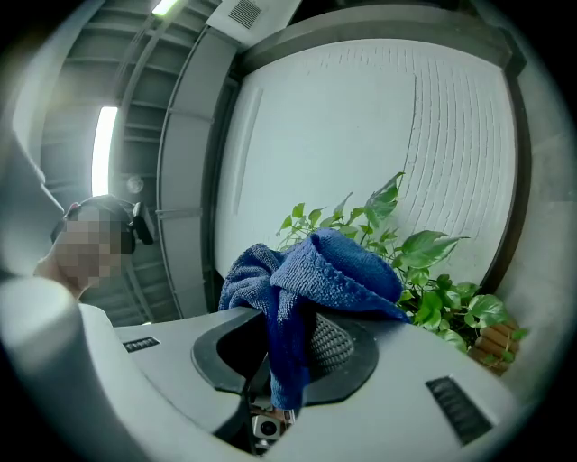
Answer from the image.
### I need to know which is nearer the camera, the spot at pixel x=184, y=133 or the spot at pixel x=334, y=131.
The spot at pixel x=334, y=131.

### camera to the spot at pixel x=235, y=237 longer than camera to the spot at pixel x=373, y=139? Return a boolean.
True

### Determine whether the spot at pixel x=327, y=296 is located at a distance greater than 0.03 meters from the camera. Return a boolean.
True

### between the spot at pixel x=303, y=124 and the spot at pixel x=173, y=246 which is further from camera
The spot at pixel x=173, y=246.

